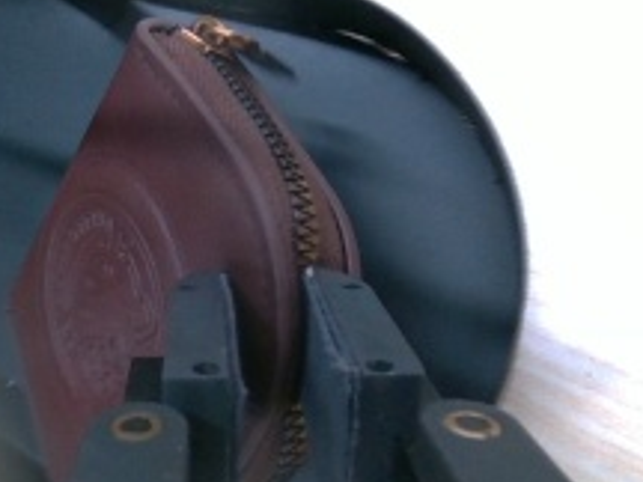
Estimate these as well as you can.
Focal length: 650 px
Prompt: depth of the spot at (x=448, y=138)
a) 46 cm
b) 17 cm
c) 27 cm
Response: b

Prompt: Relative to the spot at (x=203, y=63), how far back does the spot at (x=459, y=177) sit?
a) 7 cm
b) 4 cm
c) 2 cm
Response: b

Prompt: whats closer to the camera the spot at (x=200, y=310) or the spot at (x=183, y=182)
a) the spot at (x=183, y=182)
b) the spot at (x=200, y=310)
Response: b

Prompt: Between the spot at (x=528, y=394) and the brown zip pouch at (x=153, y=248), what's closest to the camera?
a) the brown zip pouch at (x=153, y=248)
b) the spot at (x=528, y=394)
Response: a

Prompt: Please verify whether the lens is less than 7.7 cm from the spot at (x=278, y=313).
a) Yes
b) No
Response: b

